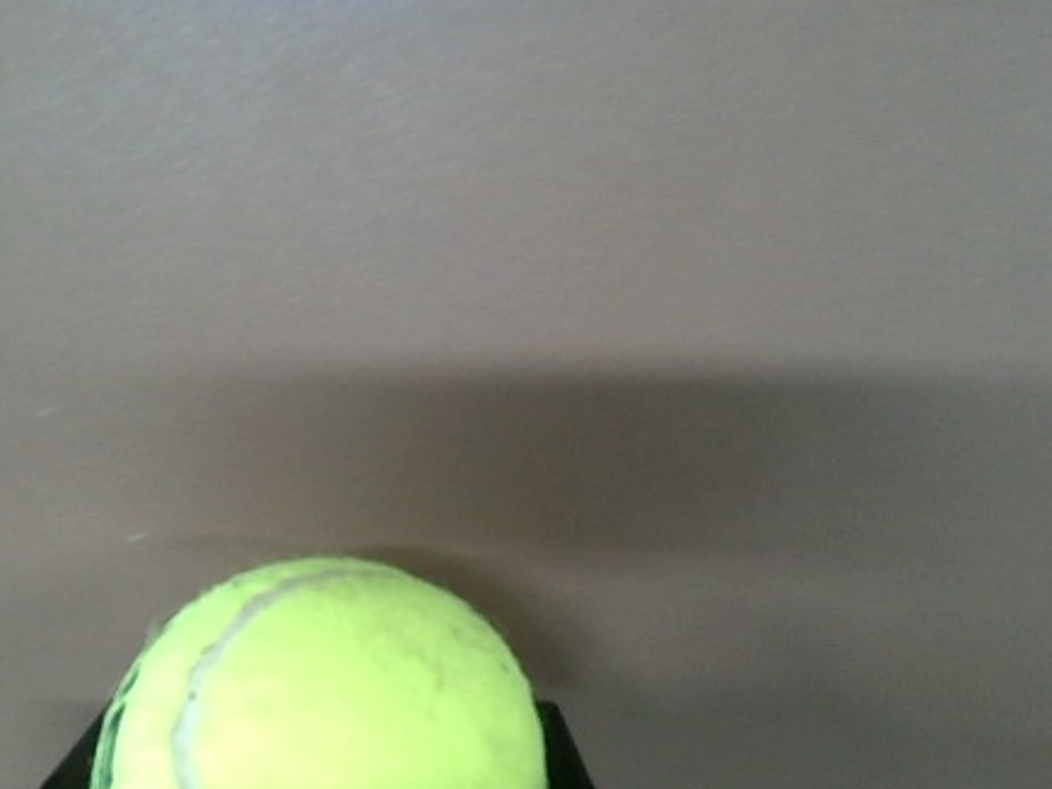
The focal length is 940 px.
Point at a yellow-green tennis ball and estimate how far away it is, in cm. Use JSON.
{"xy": [317, 785], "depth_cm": 11.5}
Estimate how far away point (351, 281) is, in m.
0.147
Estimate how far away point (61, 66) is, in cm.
14.6
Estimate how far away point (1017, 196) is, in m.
0.138
